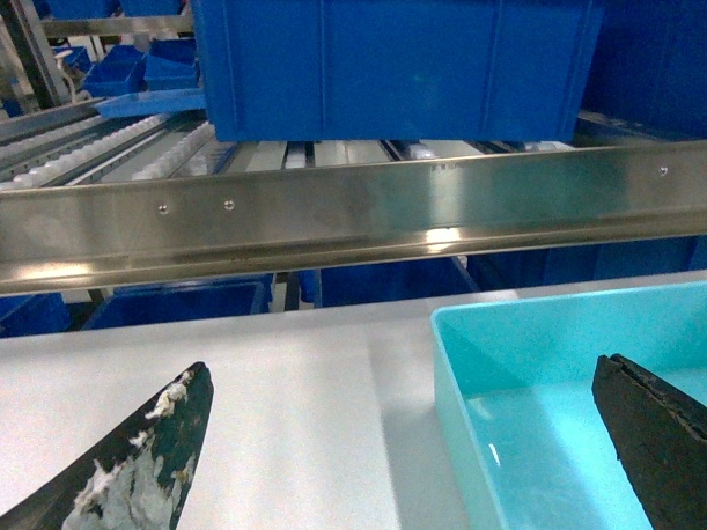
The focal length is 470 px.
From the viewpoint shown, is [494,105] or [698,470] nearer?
[698,470]

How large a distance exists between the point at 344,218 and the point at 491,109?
252 millimetres

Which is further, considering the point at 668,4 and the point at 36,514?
the point at 668,4

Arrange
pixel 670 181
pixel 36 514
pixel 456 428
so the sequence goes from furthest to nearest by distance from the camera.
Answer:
pixel 670 181 → pixel 456 428 → pixel 36 514

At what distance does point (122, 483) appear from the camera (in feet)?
0.227

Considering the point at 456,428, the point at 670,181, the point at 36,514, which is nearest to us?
the point at 36,514

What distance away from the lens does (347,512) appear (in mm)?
340

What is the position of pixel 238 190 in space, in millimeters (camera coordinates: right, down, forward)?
(-103, -68, 432)

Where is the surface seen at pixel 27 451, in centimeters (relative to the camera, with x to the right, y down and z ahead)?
(-27.2, 15.7, 40.2)

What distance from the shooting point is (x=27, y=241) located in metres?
0.433

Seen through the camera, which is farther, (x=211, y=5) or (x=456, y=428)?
(x=211, y=5)

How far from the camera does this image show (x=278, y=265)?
0.452 m

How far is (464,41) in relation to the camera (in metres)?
0.523

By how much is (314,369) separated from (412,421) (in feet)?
0.367

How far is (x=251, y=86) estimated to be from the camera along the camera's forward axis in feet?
1.760

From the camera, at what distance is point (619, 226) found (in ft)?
1.563

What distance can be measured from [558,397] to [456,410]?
0.152 metres

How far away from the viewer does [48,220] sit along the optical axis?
16.81 inches

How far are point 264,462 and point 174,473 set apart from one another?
1.054 ft

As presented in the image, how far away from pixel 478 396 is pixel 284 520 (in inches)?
7.49

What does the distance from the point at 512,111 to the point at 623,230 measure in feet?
0.646

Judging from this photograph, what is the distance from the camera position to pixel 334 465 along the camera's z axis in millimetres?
372

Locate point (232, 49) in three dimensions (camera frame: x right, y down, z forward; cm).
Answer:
(-13.1, -23.4, 51.7)
